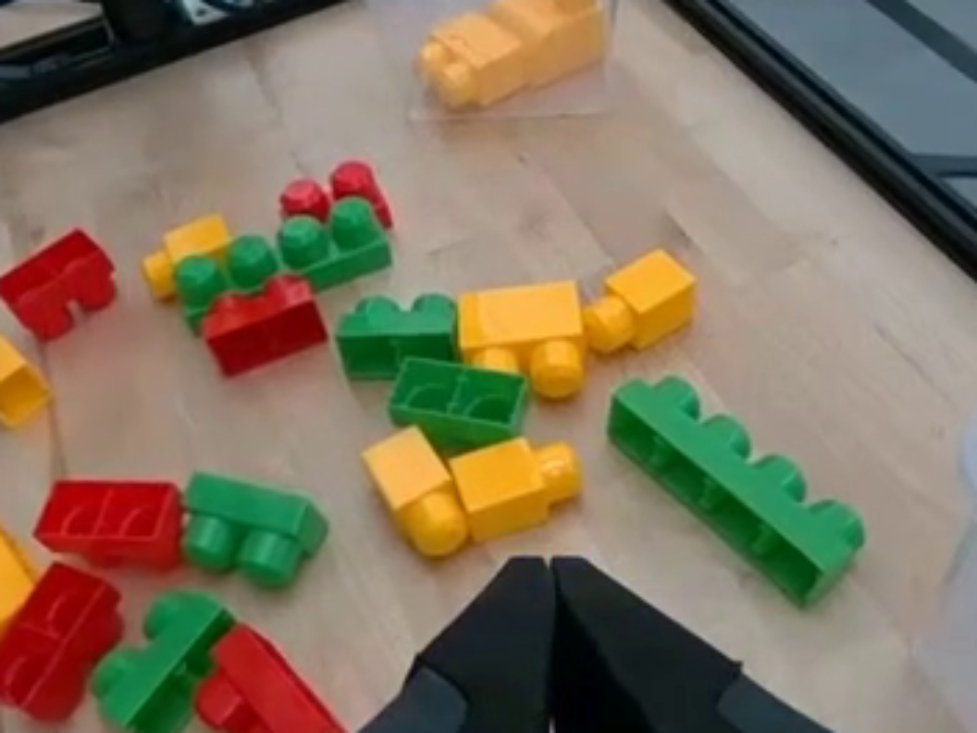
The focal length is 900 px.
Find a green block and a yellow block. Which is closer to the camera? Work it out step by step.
Green block: pixel (792, 537), depth ≈ 37.4 cm
Yellow block: pixel (412, 478), depth ≈ 41.5 cm
Compare the depths: 37.4 < 41.5
Closer to the camera: green block
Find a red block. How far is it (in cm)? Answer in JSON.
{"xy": [256, 703], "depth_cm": 36.5}
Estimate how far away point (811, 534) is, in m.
0.375
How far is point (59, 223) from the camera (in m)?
0.613
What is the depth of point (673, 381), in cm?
43.8
